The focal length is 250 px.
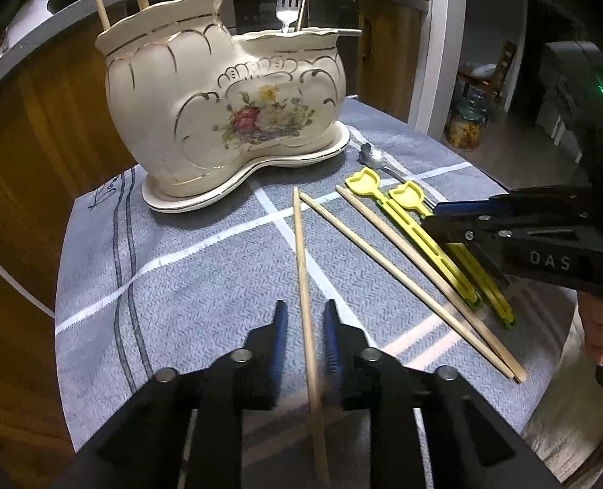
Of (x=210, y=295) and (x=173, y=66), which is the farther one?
(x=210, y=295)

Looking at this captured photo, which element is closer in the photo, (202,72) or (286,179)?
(202,72)

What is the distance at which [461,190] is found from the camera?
0.620ft

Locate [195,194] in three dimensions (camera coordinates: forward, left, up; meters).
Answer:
(0.163, 0.075, 0.036)

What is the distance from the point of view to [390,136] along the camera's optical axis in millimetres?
246

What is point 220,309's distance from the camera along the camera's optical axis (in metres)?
0.132

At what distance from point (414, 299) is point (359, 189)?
3.77 inches

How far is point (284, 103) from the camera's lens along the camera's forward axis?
142mm

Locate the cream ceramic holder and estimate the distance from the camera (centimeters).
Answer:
(226, 106), 12.5 centimeters

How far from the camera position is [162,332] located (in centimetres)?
12.1

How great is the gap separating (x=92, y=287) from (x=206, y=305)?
10.7 cm

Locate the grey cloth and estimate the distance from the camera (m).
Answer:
[178,275], 0.146 m

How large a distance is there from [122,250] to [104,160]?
1.046 ft

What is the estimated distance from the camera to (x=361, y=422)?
0.091 m

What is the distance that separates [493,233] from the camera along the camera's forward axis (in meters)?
0.096

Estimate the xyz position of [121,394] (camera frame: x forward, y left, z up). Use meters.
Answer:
(0.094, 0.104, -0.086)

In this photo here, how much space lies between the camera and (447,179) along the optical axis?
0.652ft

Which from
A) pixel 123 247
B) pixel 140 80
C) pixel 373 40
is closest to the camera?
pixel 140 80

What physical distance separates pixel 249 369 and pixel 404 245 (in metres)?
0.121
